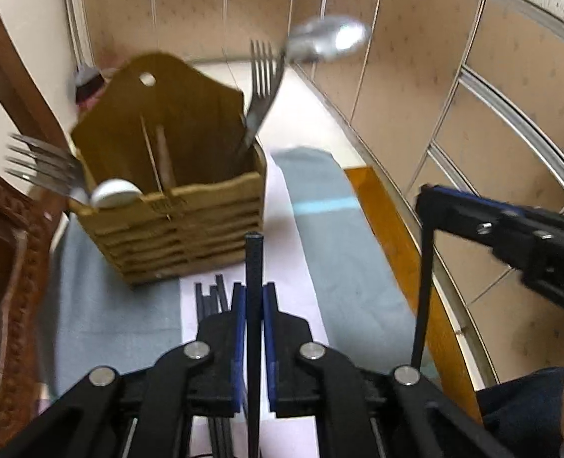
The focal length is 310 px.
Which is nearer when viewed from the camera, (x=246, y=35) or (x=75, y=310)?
(x=75, y=310)

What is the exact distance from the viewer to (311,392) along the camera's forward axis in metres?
0.067

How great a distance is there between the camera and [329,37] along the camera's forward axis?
16.5 centimetres

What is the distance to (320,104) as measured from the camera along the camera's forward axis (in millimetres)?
1371

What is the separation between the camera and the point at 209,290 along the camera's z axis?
0.961ft

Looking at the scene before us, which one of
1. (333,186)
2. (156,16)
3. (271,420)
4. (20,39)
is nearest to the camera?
(271,420)

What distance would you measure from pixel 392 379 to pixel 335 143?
1.197 metres

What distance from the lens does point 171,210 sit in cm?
20.7

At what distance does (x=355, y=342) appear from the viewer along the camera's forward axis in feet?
0.880

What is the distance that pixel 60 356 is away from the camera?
219mm

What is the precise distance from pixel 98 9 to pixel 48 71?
65.6 cm

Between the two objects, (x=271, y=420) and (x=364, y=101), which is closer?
(x=271, y=420)

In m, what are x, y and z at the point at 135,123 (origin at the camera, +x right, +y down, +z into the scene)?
(-0.112, -0.081, 0.207)

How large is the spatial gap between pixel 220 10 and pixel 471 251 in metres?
1.618

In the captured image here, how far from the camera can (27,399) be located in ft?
0.458

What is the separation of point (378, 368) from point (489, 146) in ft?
1.963

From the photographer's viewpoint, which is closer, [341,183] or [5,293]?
[5,293]

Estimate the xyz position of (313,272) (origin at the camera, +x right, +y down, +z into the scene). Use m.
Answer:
(0.033, 0.044, 0.311)

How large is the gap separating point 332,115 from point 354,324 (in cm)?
121.9

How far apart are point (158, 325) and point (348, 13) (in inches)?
48.06

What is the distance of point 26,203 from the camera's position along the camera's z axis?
19.8 cm

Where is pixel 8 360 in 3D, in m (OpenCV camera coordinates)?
(-0.191, 0.099, 0.137)

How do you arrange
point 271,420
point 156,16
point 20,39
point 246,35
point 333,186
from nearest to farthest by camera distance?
point 271,420, point 333,186, point 20,39, point 156,16, point 246,35
